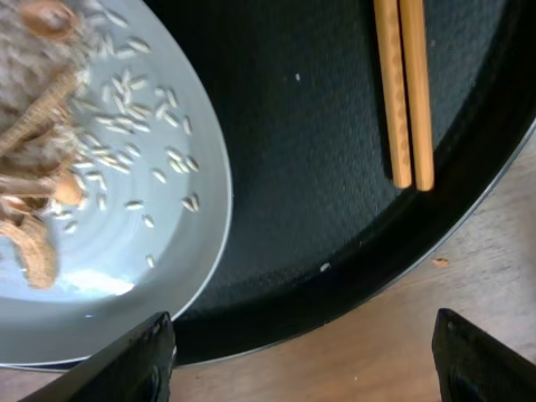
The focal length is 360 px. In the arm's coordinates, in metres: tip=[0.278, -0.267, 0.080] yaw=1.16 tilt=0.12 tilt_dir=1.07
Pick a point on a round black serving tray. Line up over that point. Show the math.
Round black serving tray: pixel (317, 191)
Going straight down, the gripper lands at: (284, 193)
Gap right in the image ≈ 0.016 m
Gap up in the image ≈ 0.000 m
Image right, in the arm's axes = (cos(yaw), sin(yaw)) = (cos(1.16), sin(1.16)) = (0.399, 0.917)
Image up, in the arm's axes = (-sin(yaw), cos(yaw)) = (-0.917, 0.399)
Move = gap right * image right + gap up * image up = 0.016 * (0.399, 0.917) + 0.000 * (-0.917, 0.399) = (0.006, 0.015) m
Goal = tip + move = (0.278, -0.267) + (0.006, 0.015) = (0.284, -0.252) m
Length of the move = sqrt(0.006^2 + 0.015^2) = 0.016 m
Already lined up (within 0.02 m)? 0.016 < 0.02, so yes
